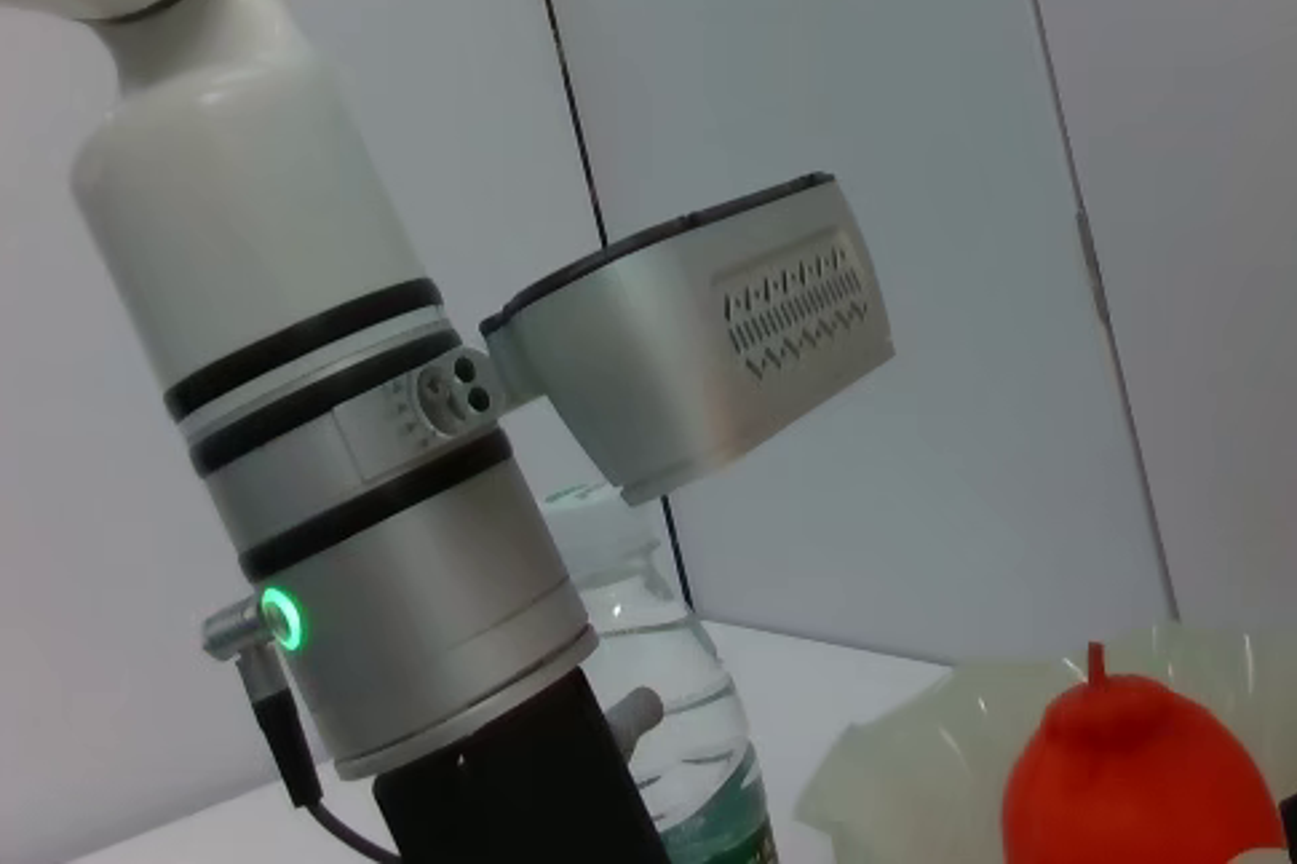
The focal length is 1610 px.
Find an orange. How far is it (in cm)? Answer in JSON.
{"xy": [1129, 785], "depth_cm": 49.6}
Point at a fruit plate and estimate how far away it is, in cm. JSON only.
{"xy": [918, 769], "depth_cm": 56.3}
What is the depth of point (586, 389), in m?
0.328
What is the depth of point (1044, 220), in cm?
69.0
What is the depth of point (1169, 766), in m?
0.497
